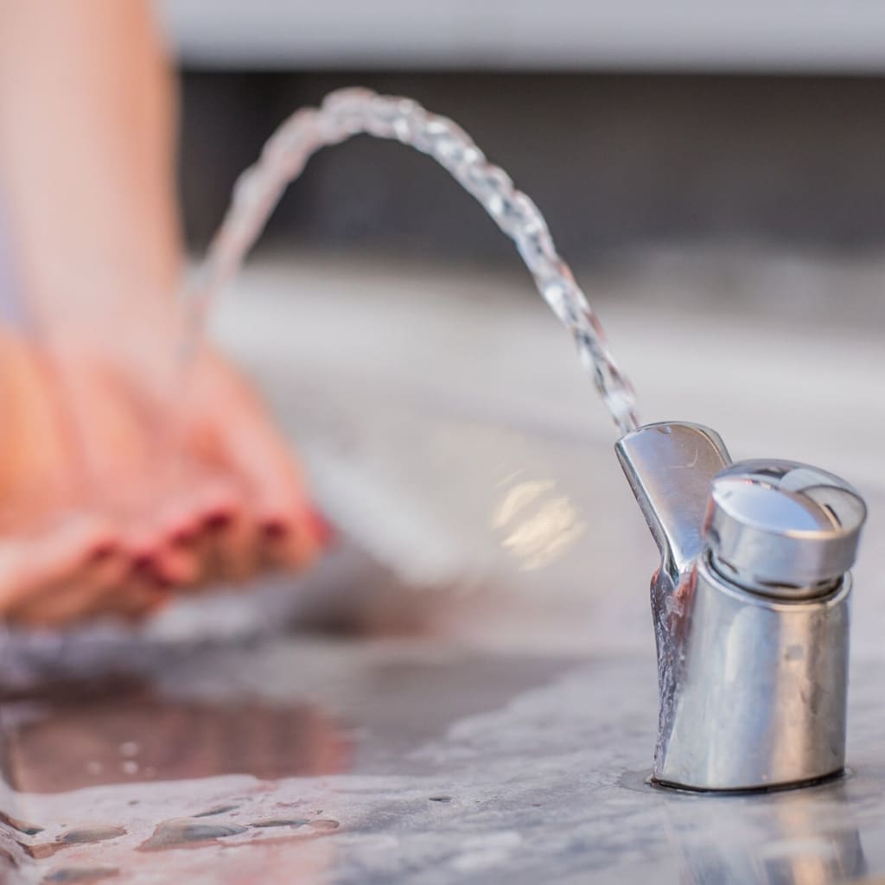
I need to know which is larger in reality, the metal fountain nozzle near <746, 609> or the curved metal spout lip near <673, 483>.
metal fountain nozzle
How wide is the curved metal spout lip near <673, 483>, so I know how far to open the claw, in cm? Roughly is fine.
3
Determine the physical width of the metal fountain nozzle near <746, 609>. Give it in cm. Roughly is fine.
5
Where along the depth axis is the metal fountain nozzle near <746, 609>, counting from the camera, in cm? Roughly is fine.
57
